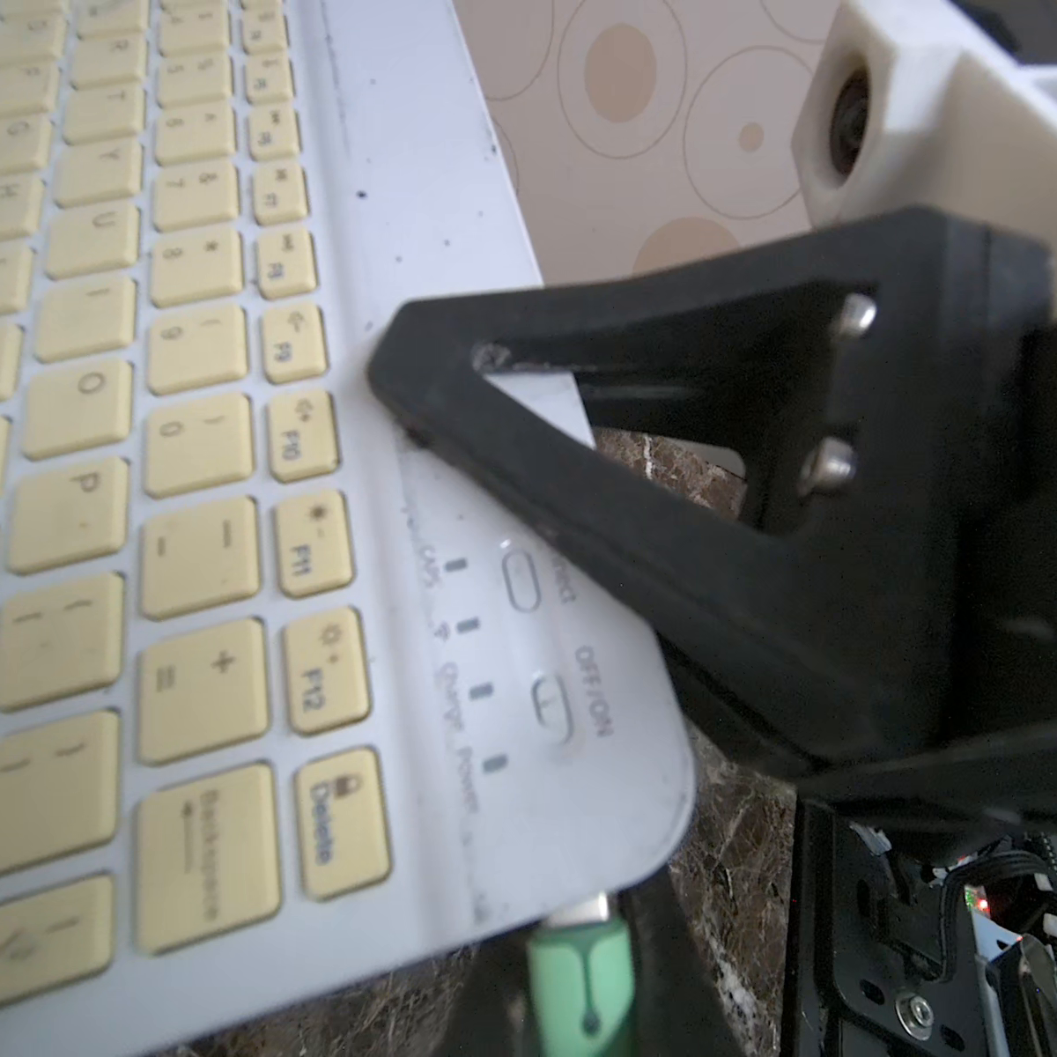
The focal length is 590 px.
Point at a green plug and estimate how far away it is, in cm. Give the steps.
Position in the image: (580, 975)
Endpoints: (529, 982), (634, 974)
Size in the image = sqrt((634 - 529)**2 + (982 - 974)**2) = 105 px
Real size ~ 1.2 cm
Depth = focal length * real size / size in the image = 590 * 1.2 / 105 = 6.7 cm
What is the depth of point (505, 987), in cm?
6.4
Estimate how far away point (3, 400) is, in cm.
9.2
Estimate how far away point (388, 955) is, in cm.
6.6
